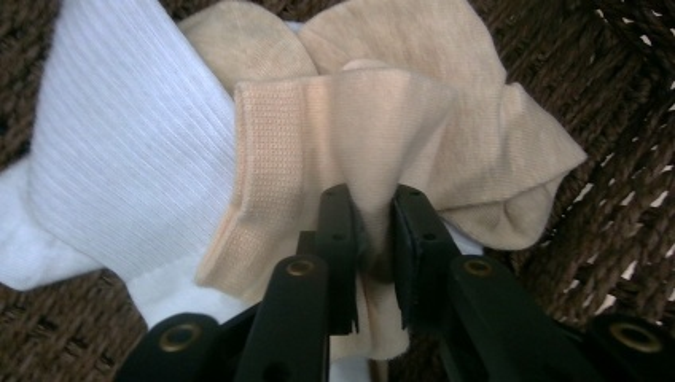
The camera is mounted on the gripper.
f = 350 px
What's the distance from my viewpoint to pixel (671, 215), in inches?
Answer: Somewhere near 4.3 inches.
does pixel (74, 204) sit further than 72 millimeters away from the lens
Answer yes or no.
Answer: Yes
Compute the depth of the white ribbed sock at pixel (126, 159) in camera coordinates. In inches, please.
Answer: 3.9 inches.
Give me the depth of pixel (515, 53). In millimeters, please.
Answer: Estimated at 152 millimeters.
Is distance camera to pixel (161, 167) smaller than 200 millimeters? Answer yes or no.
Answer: Yes
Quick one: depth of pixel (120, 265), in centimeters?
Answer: Looks like 11.2 centimeters.
